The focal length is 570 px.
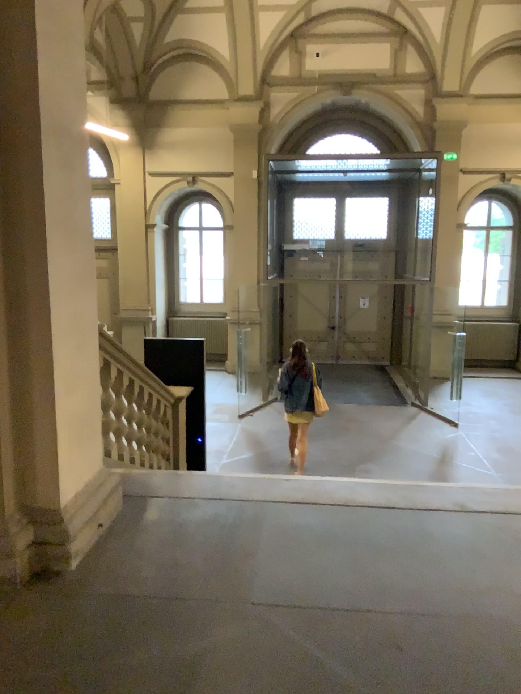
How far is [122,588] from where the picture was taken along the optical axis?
2.54 m

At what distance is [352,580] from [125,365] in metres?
2.55

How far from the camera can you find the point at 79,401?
9.51 ft

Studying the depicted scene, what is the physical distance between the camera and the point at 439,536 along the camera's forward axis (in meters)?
3.02

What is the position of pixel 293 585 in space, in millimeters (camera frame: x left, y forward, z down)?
(-141, 2564, 1083)

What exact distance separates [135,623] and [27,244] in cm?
170

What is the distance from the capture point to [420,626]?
2.30 metres

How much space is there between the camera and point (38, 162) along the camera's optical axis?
2.54 meters

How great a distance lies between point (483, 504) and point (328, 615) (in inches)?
56.7

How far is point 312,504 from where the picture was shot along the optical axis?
3395mm

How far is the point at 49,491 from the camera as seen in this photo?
8.76ft

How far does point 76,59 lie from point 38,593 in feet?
7.81

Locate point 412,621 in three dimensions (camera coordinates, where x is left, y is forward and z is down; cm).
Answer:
(-62, 233, 113)

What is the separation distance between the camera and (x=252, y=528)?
3090 millimetres

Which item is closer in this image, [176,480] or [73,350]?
[73,350]

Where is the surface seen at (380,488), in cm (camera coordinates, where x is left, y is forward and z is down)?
(-74, 359, 90)

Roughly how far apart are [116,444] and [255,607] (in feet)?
8.34

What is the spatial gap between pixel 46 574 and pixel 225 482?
52.0 inches

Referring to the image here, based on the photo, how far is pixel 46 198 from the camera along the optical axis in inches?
102
